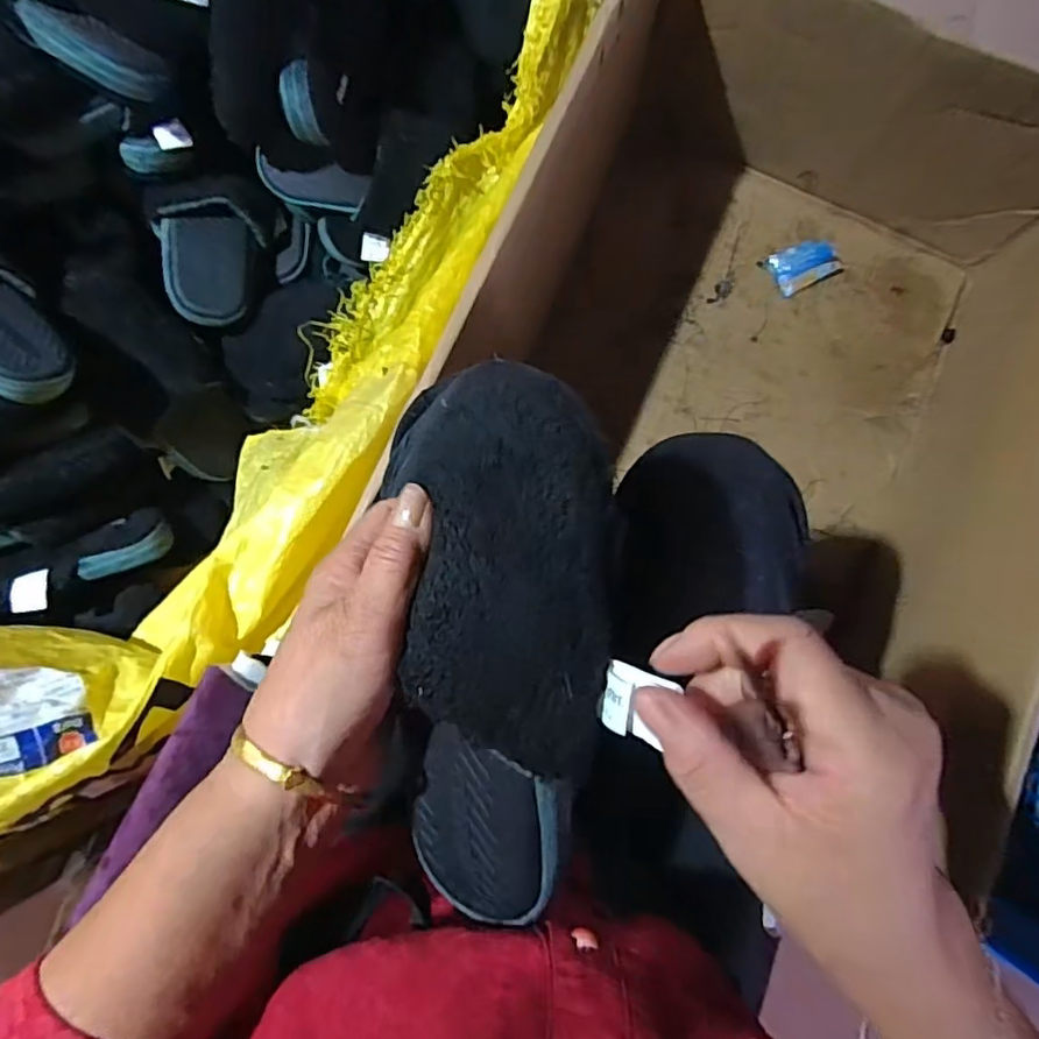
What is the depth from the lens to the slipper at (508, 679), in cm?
25.5
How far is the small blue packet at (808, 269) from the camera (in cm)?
81.1
